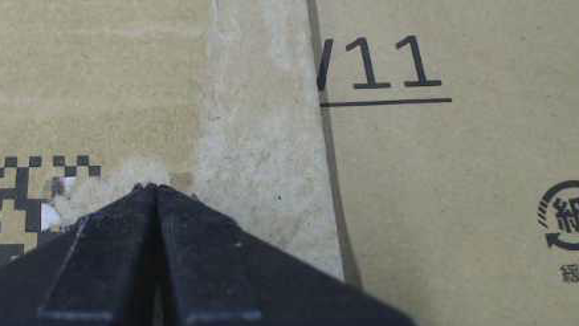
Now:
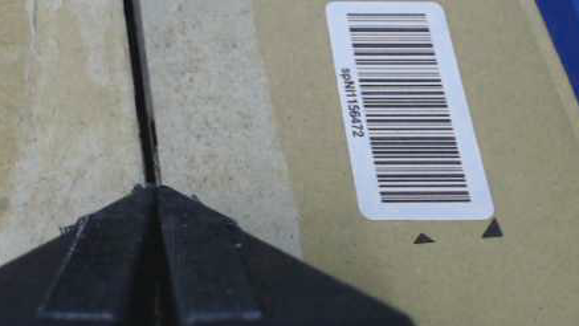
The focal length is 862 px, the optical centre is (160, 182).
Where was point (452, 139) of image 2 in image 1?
out of view
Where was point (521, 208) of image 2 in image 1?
out of view
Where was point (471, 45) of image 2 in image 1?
out of view
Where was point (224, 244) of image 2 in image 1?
on the gripper
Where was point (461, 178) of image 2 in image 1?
out of view
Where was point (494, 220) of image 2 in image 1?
out of view
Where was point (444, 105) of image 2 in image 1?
out of view
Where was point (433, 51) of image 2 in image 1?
out of view
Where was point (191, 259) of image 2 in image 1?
on the gripper
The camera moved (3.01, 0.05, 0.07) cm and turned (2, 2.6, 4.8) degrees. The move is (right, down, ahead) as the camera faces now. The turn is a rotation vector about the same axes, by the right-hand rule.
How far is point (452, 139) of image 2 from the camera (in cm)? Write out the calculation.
Same point in image 1: out of view, so can't triangulate
Estimated depth ≈ 17.7 cm
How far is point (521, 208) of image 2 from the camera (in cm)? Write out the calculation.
Same point in image 1: out of view, so can't triangulate
Estimated depth ≈ 17.0 cm
